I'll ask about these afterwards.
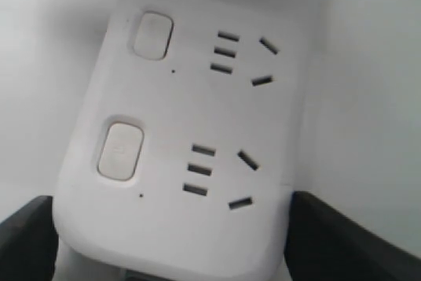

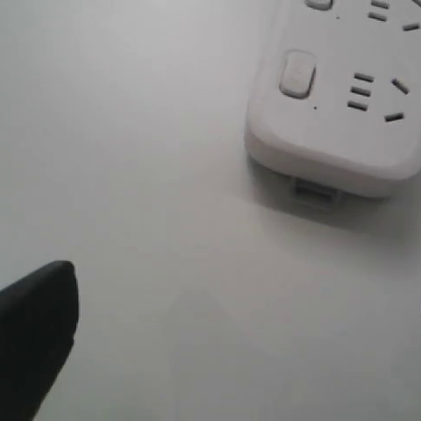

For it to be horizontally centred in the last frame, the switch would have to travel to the left.
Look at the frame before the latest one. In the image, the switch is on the left.
